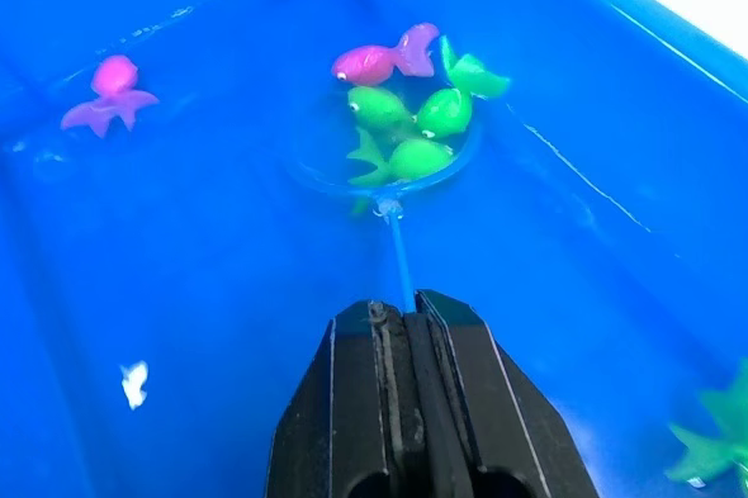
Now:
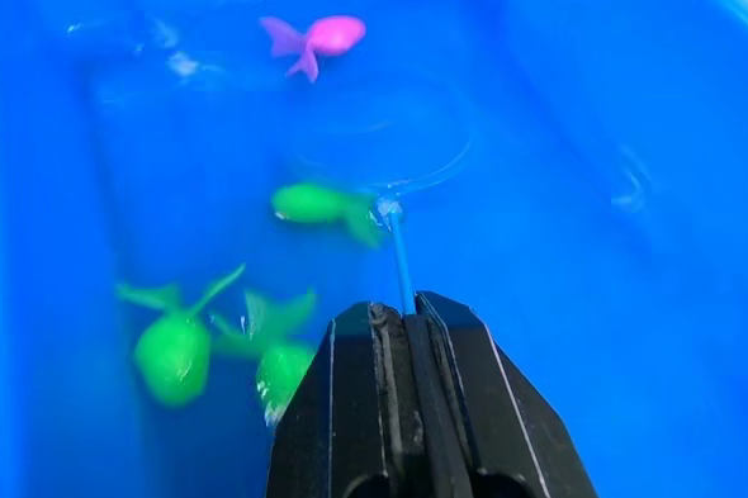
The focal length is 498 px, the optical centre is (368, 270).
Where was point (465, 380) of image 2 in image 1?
on the gripper
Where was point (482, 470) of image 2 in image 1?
on the gripper
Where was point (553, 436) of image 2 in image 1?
on the gripper
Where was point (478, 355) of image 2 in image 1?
on the gripper
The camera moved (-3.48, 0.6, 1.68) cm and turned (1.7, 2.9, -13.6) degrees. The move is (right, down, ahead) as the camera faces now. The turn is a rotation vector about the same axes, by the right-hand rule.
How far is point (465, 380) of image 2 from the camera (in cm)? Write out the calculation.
In image 1: it moves with the camera, so can't triangulate
Depth ≈ 6.5 cm
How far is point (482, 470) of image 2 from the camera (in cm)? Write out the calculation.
In image 1: it moves with the camera, so can't triangulate
Depth ≈ 5.6 cm
